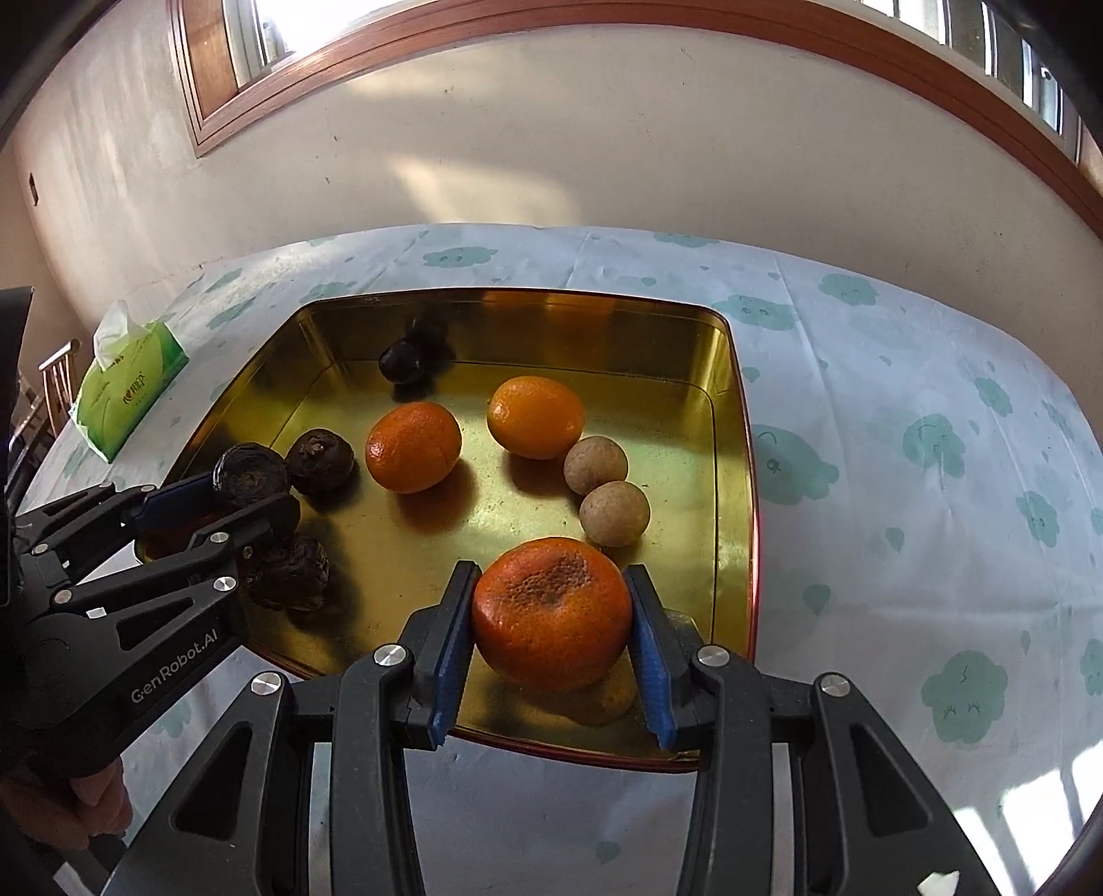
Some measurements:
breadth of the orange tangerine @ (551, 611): 38 mm.
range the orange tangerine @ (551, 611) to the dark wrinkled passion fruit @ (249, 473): 141 mm.
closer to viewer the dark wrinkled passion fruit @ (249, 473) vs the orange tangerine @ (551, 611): The orange tangerine.
